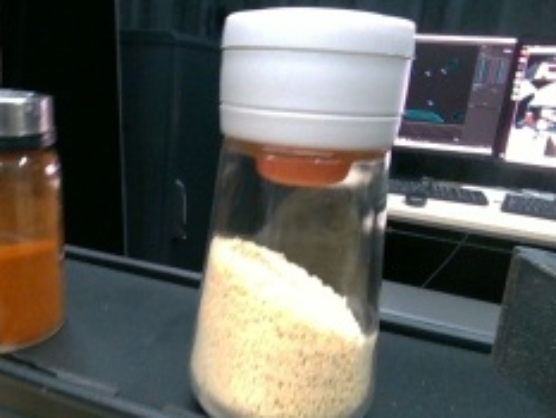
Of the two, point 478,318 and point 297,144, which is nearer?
point 297,144

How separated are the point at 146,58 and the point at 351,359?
1.429m

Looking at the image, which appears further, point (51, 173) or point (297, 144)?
point (51, 173)

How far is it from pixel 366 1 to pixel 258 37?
223.8 cm

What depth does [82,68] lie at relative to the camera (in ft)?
4.138

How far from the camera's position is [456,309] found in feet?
5.595

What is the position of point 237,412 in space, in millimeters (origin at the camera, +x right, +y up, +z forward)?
(-15, -72, 183)

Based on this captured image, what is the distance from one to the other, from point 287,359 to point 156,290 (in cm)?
13.2

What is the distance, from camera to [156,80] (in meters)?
1.476

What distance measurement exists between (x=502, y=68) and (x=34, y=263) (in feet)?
5.673

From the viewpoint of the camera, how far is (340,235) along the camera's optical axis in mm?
175

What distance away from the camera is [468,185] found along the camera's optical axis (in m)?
1.831

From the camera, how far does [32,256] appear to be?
0.684ft

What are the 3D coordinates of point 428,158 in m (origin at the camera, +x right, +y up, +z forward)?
(0.497, 0.168, 1.863)

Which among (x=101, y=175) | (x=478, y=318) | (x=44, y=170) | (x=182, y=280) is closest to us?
(x=44, y=170)

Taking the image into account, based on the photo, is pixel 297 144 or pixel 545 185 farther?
pixel 545 185

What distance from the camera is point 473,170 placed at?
5.991ft

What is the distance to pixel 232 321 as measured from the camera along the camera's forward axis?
181 millimetres

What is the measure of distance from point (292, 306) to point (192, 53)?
1487 mm

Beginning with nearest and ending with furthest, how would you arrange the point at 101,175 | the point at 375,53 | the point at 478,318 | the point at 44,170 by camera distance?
the point at 375,53, the point at 44,170, the point at 101,175, the point at 478,318

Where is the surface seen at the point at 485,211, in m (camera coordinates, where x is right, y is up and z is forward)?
(0.536, -0.008, 1.468)

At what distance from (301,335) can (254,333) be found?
16mm

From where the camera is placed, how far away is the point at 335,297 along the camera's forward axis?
178 millimetres
